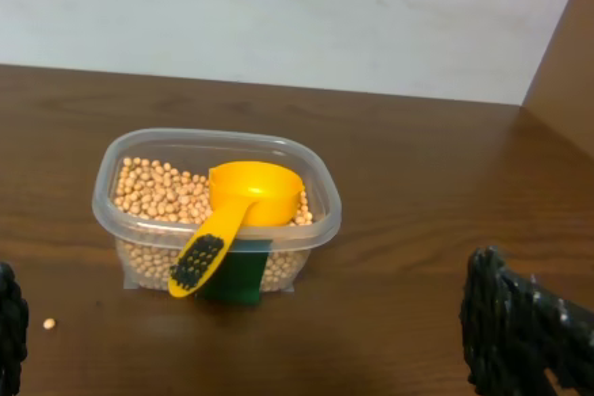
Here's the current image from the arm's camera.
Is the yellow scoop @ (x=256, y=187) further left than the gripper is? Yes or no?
No
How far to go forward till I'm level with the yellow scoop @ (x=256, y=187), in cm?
19.7 cm
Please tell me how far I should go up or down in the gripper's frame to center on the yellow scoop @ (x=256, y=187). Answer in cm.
Down: 7.9 cm
